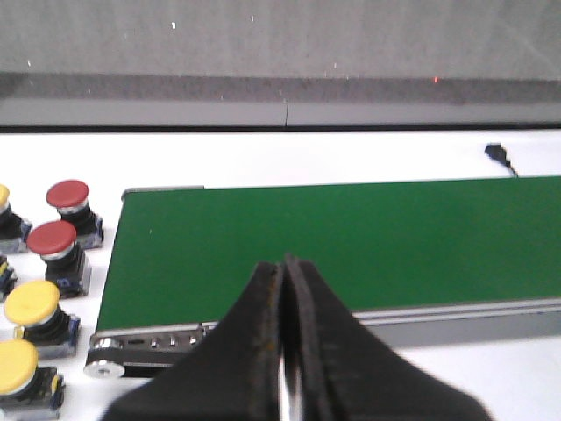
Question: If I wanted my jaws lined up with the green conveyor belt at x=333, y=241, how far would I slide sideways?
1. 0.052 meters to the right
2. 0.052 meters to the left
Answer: 1.

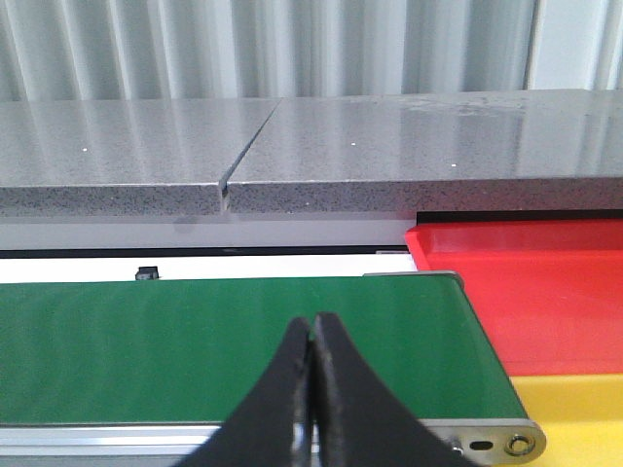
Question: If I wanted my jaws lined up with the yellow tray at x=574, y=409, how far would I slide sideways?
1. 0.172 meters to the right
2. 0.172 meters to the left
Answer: 1.

